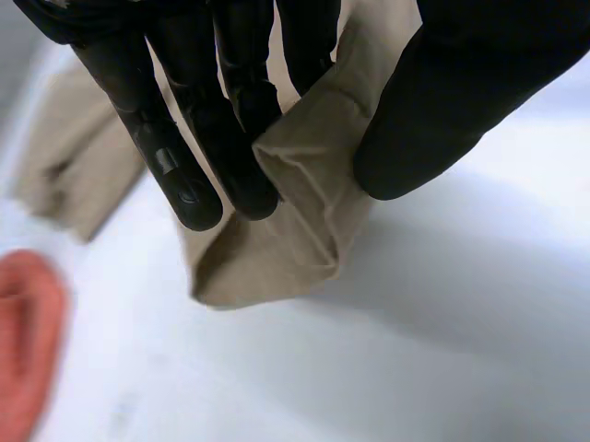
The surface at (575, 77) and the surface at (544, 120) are 2.4 cm apart.
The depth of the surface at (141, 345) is 27.9 cm.
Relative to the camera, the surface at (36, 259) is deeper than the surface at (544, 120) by 19.9 cm.
